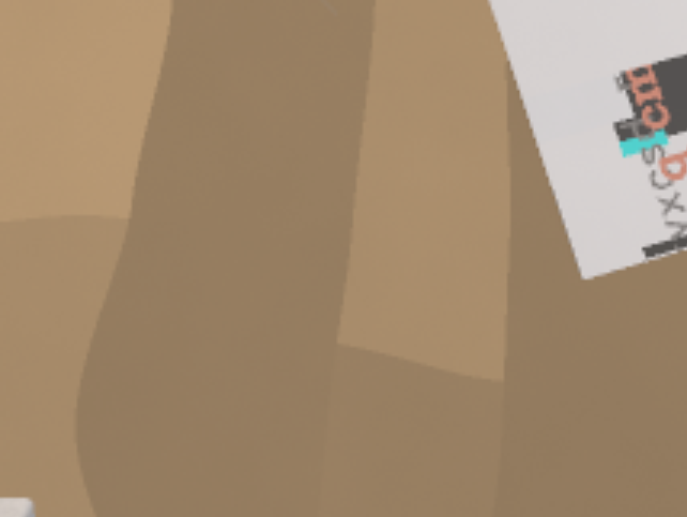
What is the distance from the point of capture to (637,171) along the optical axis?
238mm

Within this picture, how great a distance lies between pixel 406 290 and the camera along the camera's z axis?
234 mm

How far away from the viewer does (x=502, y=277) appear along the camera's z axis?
23.5 cm

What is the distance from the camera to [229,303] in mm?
233

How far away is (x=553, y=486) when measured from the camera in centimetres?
22.9

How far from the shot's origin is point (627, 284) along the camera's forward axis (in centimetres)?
23.5

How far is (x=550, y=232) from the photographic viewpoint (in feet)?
0.78
